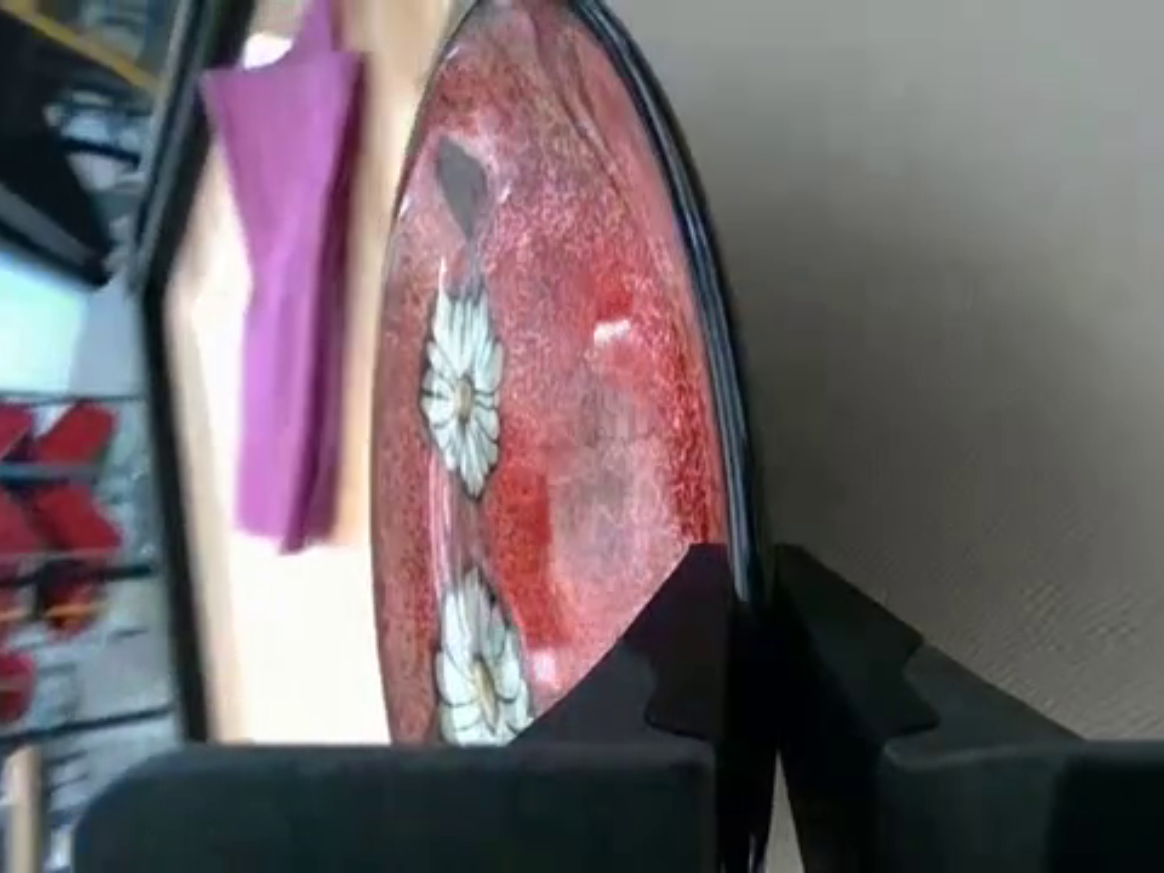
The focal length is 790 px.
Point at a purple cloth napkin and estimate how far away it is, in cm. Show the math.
Location: (280, 105)
Endpoints: (258, 533), (282, 58)
Apparent span = sqrt((282 - 258)**2 + (533 - 58)**2) = 476 px
Real span ~ 25.8 cm
Distance from the camera = focal length * real span / apparent span = 790 * 25.8 / 476 = 42.8 cm
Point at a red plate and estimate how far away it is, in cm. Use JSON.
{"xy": [556, 444], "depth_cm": 16.6}
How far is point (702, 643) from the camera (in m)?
0.074
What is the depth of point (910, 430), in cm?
15.8
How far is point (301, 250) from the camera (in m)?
0.390
